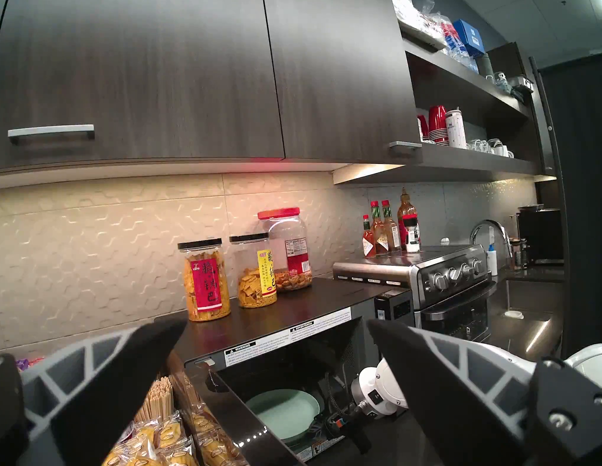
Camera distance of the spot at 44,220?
55.8 cm
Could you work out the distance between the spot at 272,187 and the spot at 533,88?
183.1 cm
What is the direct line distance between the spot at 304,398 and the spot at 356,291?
28.4 cm
